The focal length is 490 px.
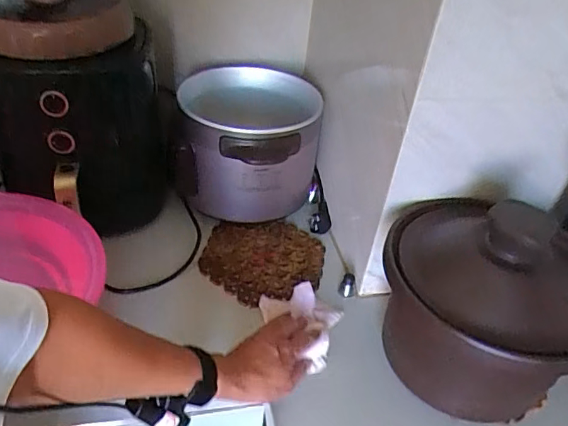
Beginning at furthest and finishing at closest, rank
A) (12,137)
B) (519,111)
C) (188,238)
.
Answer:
(188,238)
(12,137)
(519,111)

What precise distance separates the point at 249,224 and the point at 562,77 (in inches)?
19.67

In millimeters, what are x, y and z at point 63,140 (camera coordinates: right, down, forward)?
(-309, -102, 677)

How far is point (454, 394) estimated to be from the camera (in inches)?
23.37

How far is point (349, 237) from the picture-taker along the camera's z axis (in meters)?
0.855

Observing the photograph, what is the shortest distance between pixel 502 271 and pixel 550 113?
0.716 ft

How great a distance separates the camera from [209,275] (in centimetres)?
77.6

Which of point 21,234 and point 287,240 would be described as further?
point 287,240

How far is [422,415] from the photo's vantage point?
909 millimetres

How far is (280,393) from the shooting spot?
23.00 inches

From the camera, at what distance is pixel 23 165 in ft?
2.598

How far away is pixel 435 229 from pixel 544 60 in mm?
221

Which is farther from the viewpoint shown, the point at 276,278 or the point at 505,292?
the point at 276,278

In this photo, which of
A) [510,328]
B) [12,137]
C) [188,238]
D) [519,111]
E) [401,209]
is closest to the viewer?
[510,328]

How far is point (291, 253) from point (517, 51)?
444 mm

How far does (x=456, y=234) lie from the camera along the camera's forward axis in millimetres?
582

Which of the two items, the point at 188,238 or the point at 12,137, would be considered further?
the point at 188,238

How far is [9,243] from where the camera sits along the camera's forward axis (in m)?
0.709

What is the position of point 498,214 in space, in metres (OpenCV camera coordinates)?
(0.229, 0.002, 0.546)

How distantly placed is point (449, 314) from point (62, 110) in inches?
21.71

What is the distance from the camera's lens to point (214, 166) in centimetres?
79.3

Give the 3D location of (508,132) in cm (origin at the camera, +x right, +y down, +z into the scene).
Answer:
(27.3, -9.8, 62.1)

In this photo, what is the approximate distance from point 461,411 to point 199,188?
520 mm
